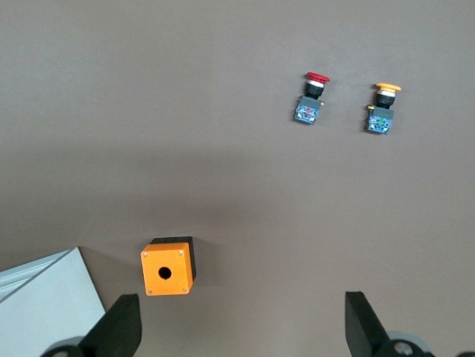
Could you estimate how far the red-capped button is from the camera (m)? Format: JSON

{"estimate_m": 0.544}

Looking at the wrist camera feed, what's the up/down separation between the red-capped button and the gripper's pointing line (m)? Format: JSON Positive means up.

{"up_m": 0.161}

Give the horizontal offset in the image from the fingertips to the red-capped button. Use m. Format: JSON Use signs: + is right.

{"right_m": 0.098}

